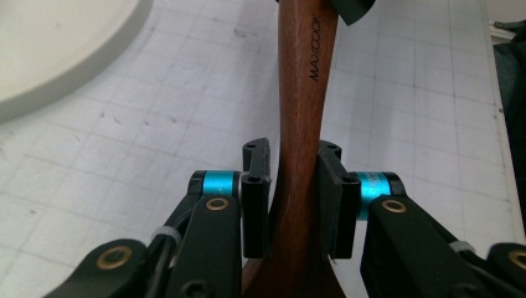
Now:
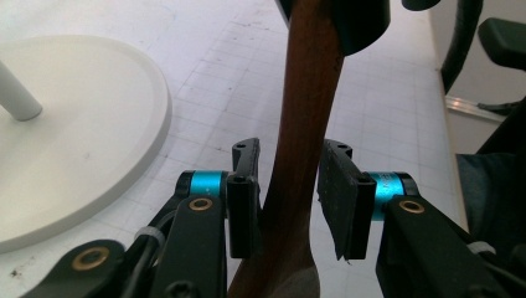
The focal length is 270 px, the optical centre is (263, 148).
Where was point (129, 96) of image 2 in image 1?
out of view
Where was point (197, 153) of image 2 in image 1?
[189, 24]
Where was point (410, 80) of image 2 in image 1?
out of view
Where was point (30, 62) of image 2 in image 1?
out of view
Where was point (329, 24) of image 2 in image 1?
moved
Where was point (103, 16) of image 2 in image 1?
out of view
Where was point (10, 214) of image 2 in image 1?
out of view
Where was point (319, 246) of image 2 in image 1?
[337, 110]
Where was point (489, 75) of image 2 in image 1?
out of view
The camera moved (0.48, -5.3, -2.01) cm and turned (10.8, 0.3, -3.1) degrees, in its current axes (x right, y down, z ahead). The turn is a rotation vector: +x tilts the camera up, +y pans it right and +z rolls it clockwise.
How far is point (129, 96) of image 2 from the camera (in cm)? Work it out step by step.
Match in image 1: out of view, so can't triangulate
Estimated depth ≈ 22.3 cm
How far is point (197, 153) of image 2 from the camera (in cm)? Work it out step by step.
Match in image 1: (189, 24)
Lens distortion: small
Corrected for the turn = (189, 24) rotated by (-10.8, -0.3, 3.1) degrees = (197, 78)
Shift in y = 78 − 153 = -75 px
Pixels from centre = 78 − 148 = -70 px
Depth = (focal length × move down − pixels from centre × move ahead) ÷ shift = (270 × (-5.3) − (-70) × (-2.01)) ÷ (-75) = (-1431 − 140.7) ÷ (-75) = -1571.7 ÷ (-75) = 21.0 cm
